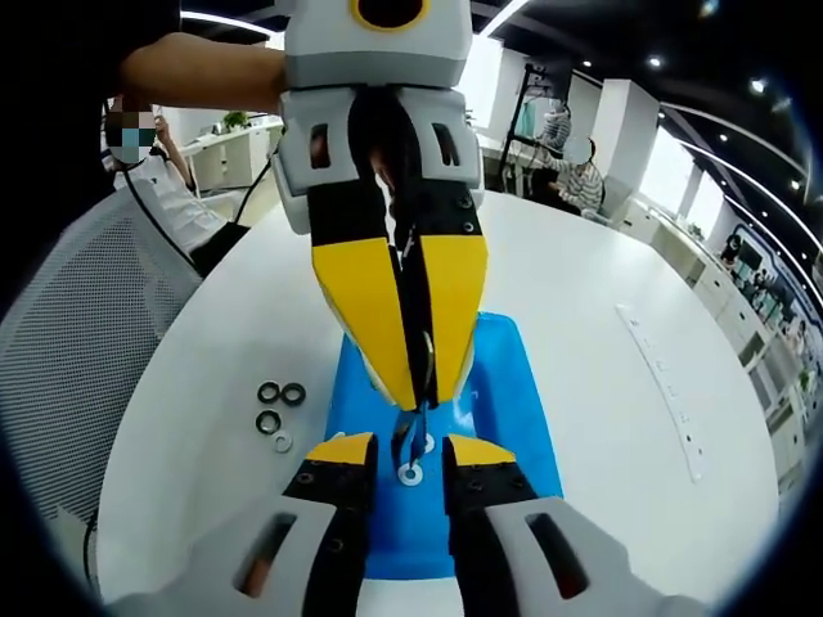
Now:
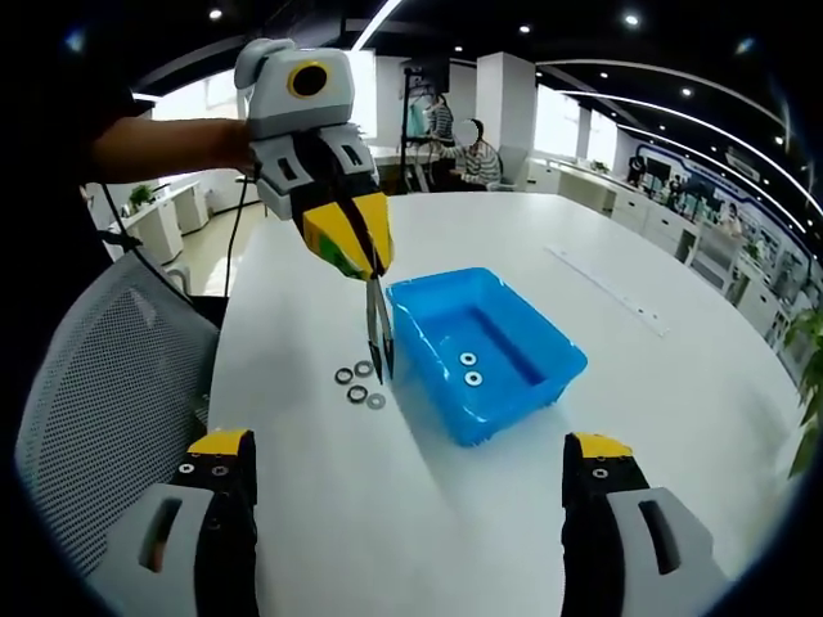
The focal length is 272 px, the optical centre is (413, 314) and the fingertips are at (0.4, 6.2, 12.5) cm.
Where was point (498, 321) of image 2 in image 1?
[497, 400]
